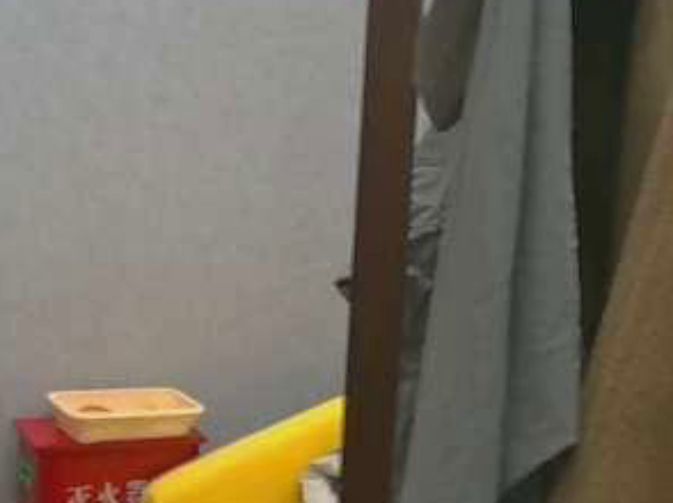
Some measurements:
(1) what is distance of the spot at pixel (x=17, y=394) to the camera
Solution: 1.86 metres
(2) Let me know the depth of the spot at pixel (x=172, y=74).
Solution: 2.00 metres
(3) From the camera, how far is the spot at pixel (x=184, y=204)?
Solution: 2.02 metres
(4) Say the depth of the spot at pixel (x=227, y=268).
Solution: 2.08 metres
(5) please estimate depth for the spot at pixel (x=193, y=369)
Solution: 2.05 metres
(6) I want to know how far the spot at pixel (x=149, y=341) is from the camera.
Solution: 2.00 metres
